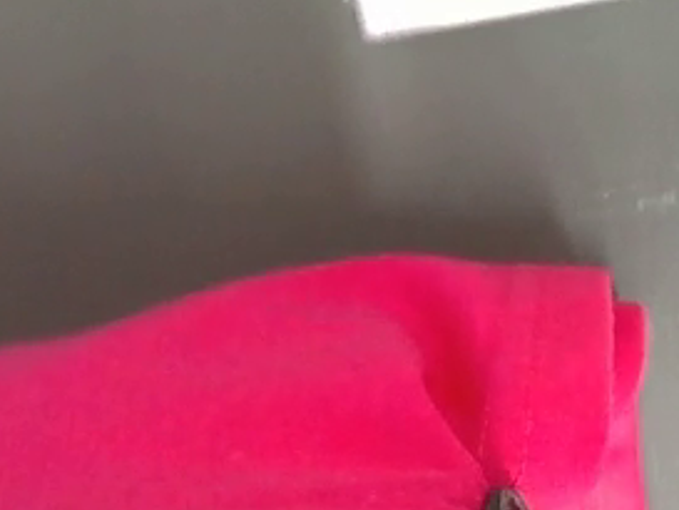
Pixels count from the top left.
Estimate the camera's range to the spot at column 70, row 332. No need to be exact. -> Around 233mm.
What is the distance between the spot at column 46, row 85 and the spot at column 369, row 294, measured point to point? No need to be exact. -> Just about 81mm.
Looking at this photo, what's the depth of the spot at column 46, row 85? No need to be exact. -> Roughly 221mm from the viewpoint.
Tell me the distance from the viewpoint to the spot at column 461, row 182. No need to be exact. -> Approximately 219mm.
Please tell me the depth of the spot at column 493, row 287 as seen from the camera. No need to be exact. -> Somewhere near 194mm.
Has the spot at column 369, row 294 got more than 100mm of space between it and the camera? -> Yes.
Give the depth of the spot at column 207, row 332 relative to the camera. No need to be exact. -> 209mm from the camera.
